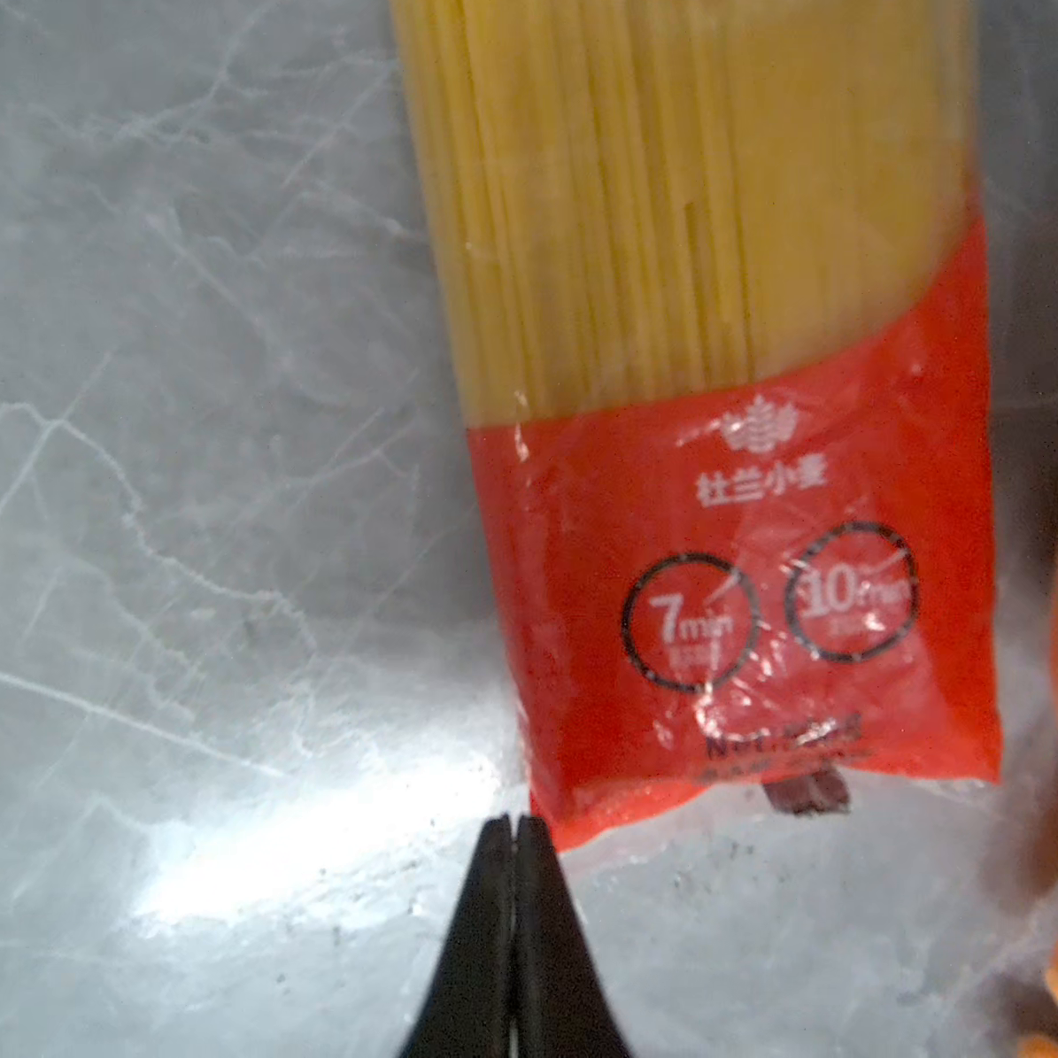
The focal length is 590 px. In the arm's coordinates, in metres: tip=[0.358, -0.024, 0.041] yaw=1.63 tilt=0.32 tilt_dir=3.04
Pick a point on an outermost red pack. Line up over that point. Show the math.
Outermost red pack: pixel (740, 546)
Spot straight below the gripper: (496, 746)
Offset right in the picture ≈ 0.035 m
Offset up in the picture ≈ 0.045 m
Picture right, in the arm's axes = (cos(yaw), sin(yaw)) = (cos(1.63), sin(1.63)) = (-0.059, 0.998)
Picture up, in the arm's axes = (-sin(yaw), cos(yaw)) = (-0.998, -0.059)
Move = offset right × picture right + offset up × picture up = 0.035 × (-0.059, 0.998) + 0.045 × (-0.998, -0.059) = (-0.047, 0.032) m
Target = tip + move = (0.358, -0.024) + (-0.047, 0.032) = (0.311, 0.008) m
Length of the move = √((-0.047)² + 0.032²) = 0.057 m
Lined up before the move (within 0.02 m)? 0.057 ≥ 0.02, so no
